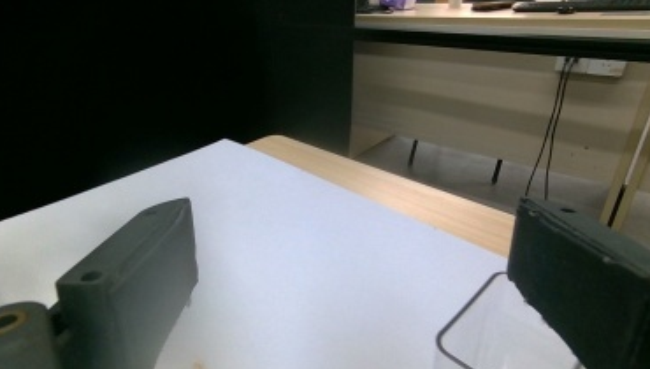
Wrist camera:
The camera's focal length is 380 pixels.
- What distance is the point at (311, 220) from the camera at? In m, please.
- 0.41 meters
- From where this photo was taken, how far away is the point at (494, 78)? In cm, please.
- 136 centimeters
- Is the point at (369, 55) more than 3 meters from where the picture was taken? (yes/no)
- No
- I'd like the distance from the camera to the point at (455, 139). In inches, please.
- 62 inches
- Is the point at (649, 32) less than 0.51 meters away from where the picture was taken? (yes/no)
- No
